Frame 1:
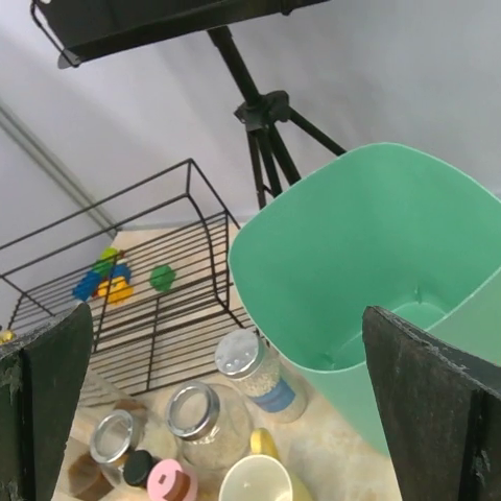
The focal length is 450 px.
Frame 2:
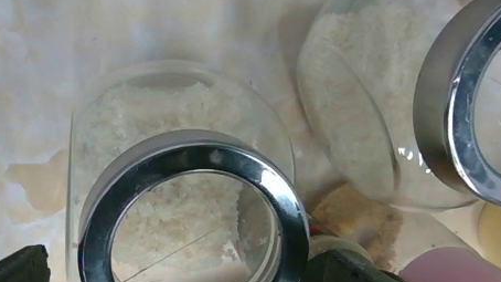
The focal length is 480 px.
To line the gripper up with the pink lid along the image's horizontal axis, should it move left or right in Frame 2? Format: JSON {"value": "right"}
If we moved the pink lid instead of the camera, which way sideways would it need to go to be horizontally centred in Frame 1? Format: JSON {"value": "right"}
